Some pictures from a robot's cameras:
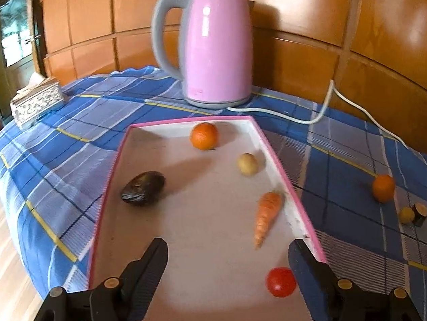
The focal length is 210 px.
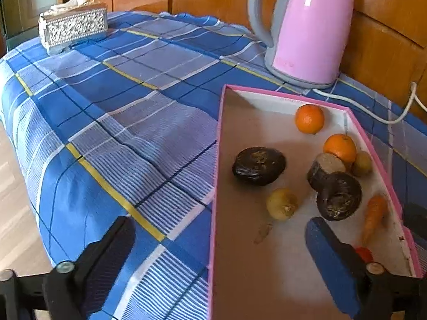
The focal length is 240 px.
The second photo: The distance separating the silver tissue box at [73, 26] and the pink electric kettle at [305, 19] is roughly 0.491 m.
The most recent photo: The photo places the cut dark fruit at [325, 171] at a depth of 0.208 m.
